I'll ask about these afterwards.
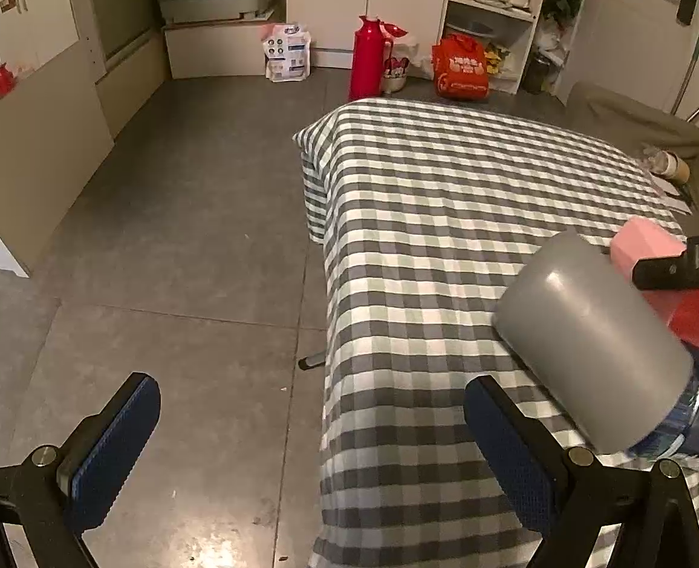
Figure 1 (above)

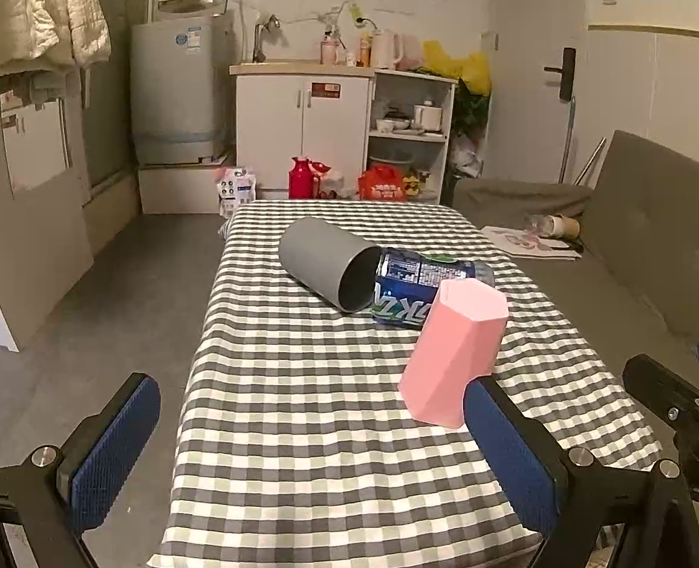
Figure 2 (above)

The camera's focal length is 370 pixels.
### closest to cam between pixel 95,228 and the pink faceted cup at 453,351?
The pink faceted cup at 453,351 is the nearer one.

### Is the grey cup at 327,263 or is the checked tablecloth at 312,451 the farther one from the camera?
the grey cup

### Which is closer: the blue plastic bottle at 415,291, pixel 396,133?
Looks like the blue plastic bottle at 415,291.

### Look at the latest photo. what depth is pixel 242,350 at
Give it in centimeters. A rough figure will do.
About 31 cm from the camera.

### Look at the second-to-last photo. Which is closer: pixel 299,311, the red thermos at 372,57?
Pixel 299,311 is nearer the lens.

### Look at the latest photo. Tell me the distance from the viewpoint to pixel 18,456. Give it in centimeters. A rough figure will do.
The depth is 54 cm.

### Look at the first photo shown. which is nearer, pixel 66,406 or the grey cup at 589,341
Going with the grey cup at 589,341.

